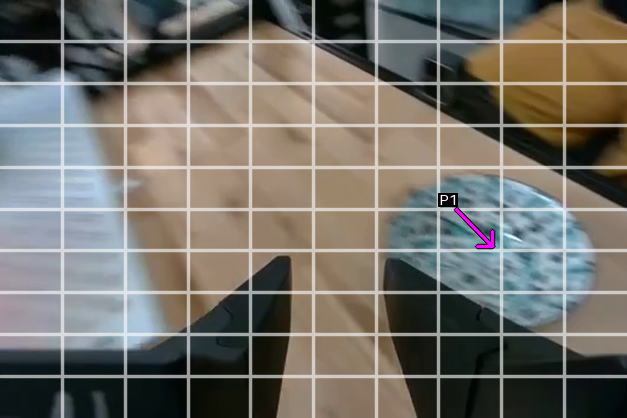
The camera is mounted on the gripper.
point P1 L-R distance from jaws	124 millimeters to the right
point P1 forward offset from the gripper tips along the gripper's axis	155 millimeters
